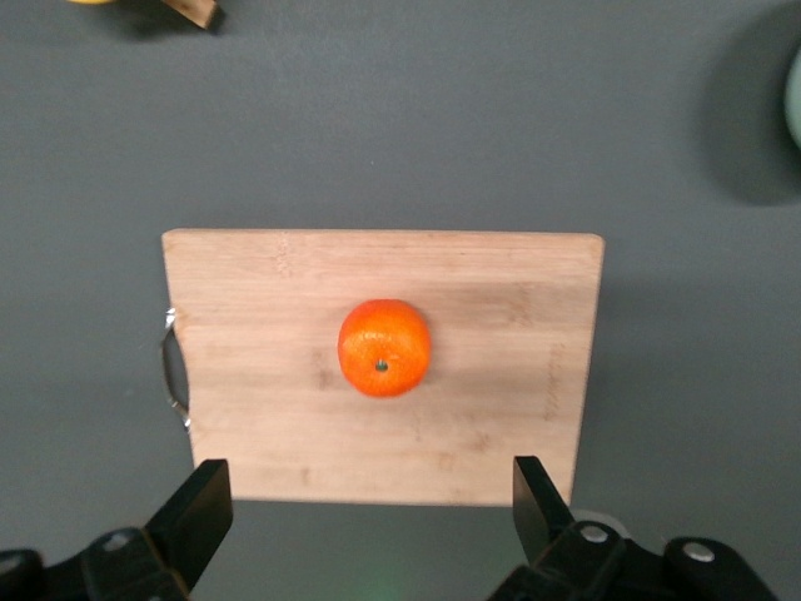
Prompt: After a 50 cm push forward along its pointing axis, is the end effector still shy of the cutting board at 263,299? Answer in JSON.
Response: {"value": false}

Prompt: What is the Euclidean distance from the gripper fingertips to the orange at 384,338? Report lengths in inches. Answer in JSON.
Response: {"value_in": 6.6}

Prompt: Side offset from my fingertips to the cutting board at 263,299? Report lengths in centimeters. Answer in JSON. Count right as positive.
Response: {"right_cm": -10.0}

